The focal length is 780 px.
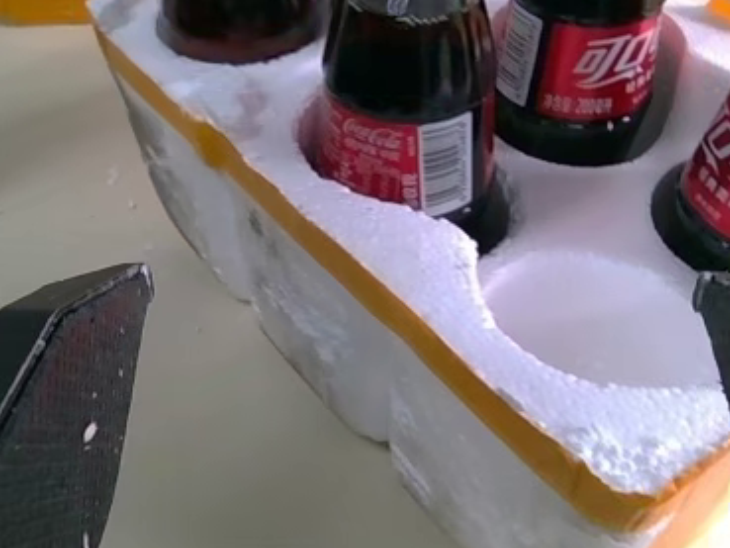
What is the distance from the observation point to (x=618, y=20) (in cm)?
23.2

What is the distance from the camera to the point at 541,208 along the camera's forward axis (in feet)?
0.809

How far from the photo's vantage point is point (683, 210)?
0.233 metres

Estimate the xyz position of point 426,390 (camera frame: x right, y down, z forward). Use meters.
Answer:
(0.015, 0.029, 0.195)

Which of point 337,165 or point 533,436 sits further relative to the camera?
point 337,165

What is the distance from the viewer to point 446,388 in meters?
0.185

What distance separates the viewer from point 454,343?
0.174 metres

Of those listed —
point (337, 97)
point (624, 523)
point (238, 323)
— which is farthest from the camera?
point (238, 323)

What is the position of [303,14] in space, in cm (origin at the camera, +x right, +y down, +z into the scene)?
(-2.1, -8.9, 26.4)

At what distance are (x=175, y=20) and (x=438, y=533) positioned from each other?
0.618ft

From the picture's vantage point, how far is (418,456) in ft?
0.745

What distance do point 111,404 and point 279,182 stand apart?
131 mm

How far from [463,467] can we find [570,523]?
0.119 feet

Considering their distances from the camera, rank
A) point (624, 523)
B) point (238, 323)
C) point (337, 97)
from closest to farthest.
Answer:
point (624, 523) < point (337, 97) < point (238, 323)

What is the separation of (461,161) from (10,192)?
0.241 meters

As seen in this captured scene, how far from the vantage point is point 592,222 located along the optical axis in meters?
0.242

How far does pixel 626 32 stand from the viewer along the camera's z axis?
23.6 centimetres

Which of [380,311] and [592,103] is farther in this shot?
[592,103]

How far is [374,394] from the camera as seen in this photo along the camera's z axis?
0.778 feet

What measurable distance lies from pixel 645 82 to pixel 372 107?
0.322ft

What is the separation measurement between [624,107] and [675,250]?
0.050 metres

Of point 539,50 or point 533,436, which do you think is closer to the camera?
point 533,436

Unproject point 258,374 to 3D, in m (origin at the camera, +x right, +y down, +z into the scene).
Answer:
(-0.040, 0.037, 0.287)
